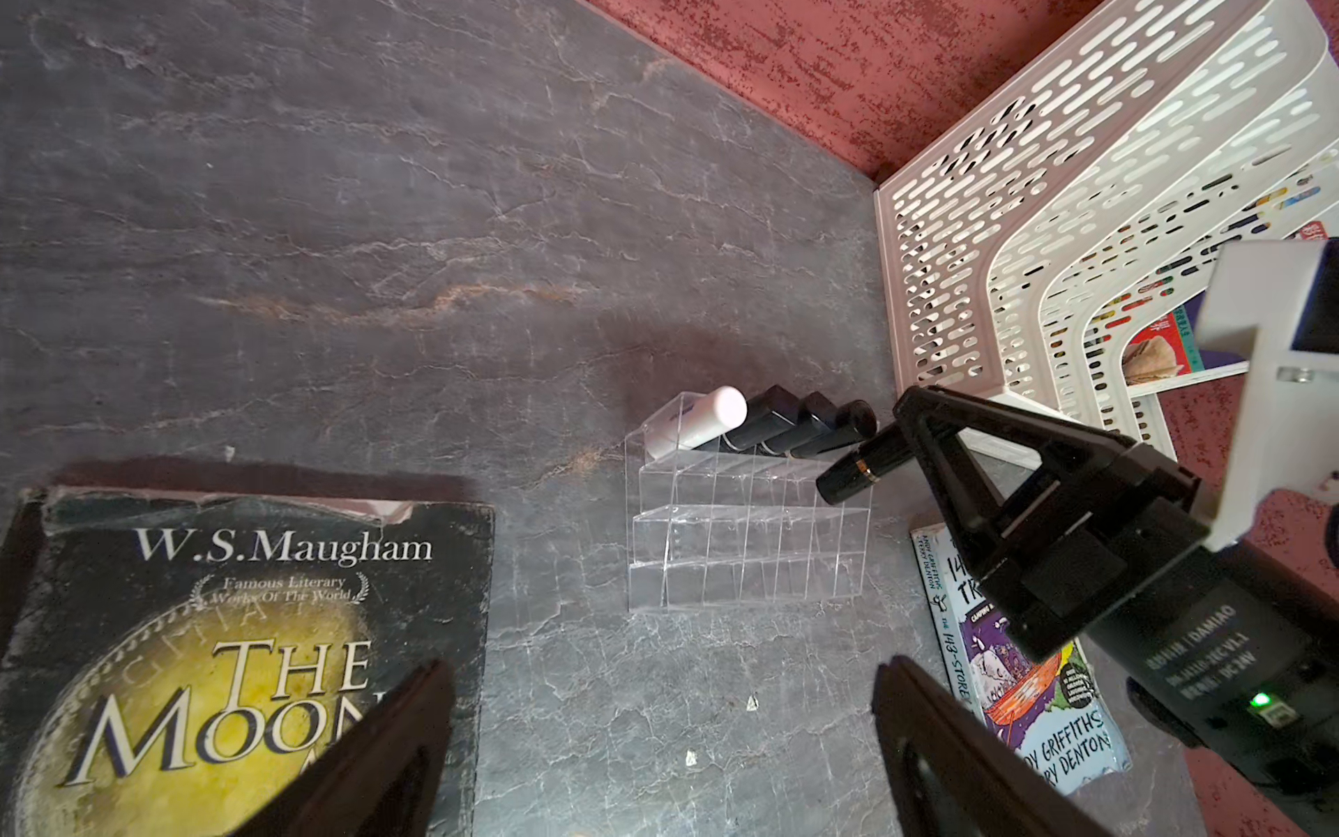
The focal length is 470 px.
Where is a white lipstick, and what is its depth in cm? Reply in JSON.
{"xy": [706, 420], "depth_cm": 21.0}
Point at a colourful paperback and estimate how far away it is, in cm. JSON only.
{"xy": [1029, 688], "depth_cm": 36.9}
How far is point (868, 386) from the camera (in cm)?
41.9
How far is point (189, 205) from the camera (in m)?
0.212
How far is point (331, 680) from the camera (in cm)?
17.7
